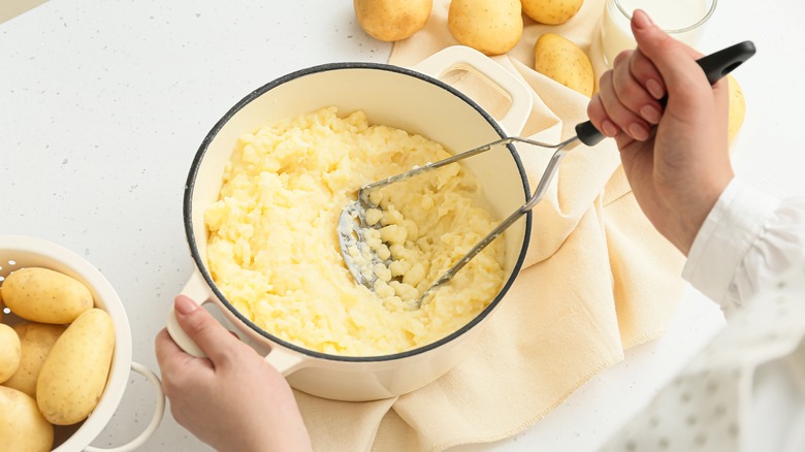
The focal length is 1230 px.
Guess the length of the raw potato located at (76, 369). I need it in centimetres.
8.0 cm
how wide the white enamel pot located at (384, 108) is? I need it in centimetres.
24.6 cm
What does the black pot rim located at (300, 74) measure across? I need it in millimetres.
239 mm
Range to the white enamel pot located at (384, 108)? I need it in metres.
0.967 m
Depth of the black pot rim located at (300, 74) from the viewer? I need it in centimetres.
91.2 cm
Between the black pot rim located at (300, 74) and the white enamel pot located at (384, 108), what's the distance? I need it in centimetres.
8.4 cm
